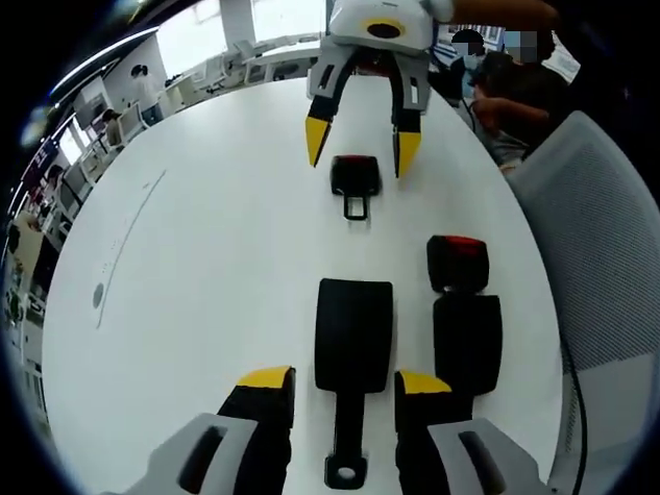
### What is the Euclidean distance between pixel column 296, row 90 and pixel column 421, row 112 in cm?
approx. 41 cm

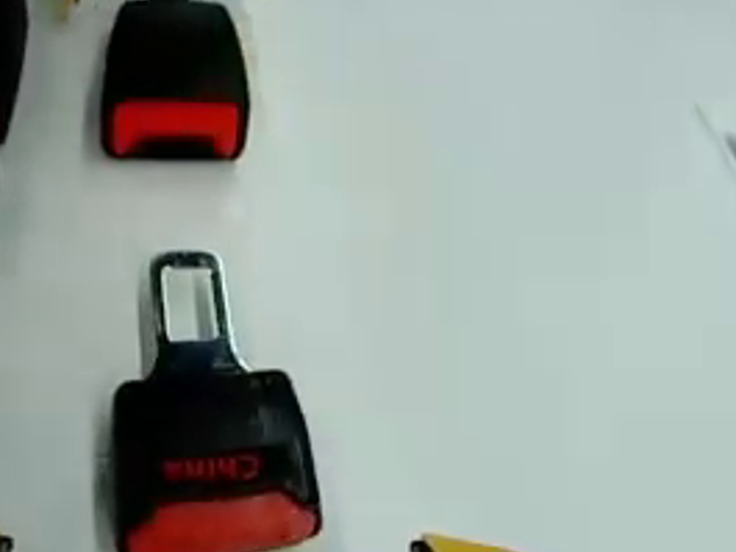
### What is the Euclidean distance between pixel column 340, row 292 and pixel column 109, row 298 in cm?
approx. 8 cm

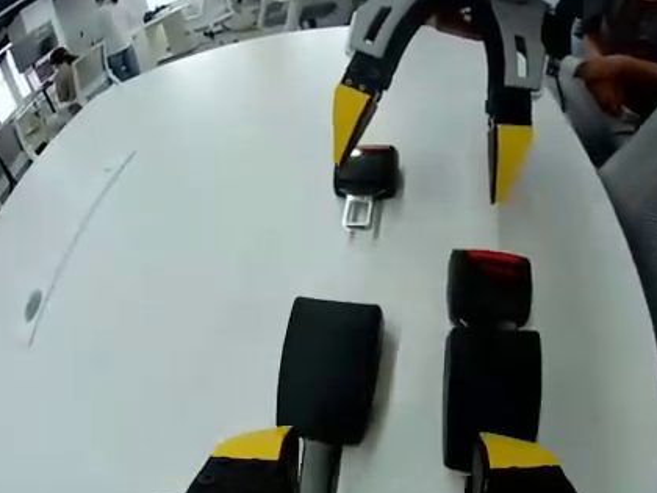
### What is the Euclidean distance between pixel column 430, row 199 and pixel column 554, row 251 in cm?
approx. 11 cm

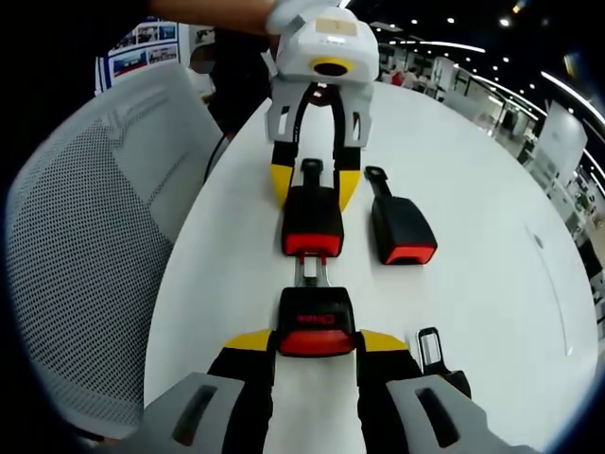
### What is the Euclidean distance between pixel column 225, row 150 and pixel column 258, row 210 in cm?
approx. 17 cm

